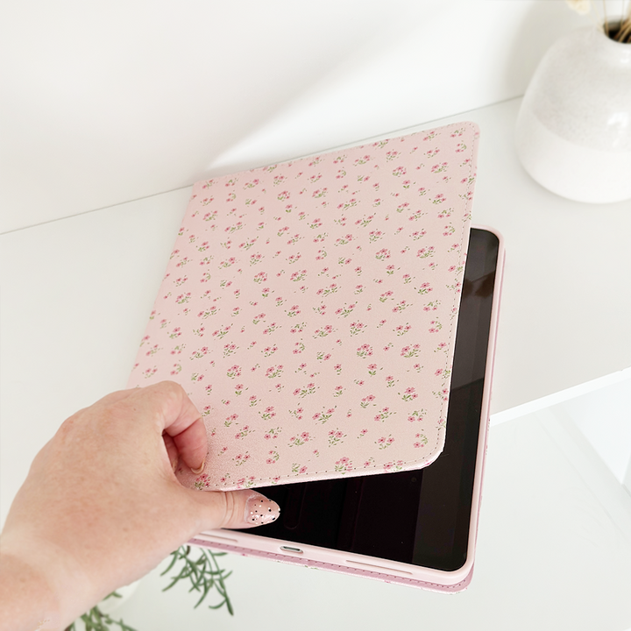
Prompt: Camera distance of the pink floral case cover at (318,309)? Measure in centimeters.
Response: The pink floral case cover at (318,309) is at a depth of 57.5cm.

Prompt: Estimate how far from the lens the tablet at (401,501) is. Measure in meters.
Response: Looking through the camera, the tablet at (401,501) is about 0.572m away.

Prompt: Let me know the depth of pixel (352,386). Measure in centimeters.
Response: The distance from the camera to pixel (352,386) is 53.3cm.

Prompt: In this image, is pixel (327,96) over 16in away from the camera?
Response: yes

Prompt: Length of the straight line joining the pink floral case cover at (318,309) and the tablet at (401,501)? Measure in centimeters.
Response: A straight line from the pink floral case cover at (318,309) to the tablet at (401,501) would be 13.0cm long.

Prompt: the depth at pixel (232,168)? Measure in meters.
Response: The distance between the lens and pixel (232,168) is 0.713m.

